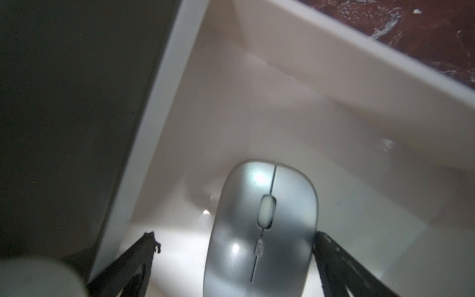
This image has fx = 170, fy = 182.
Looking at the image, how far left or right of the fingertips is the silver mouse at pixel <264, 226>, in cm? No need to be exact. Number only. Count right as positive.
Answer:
+2
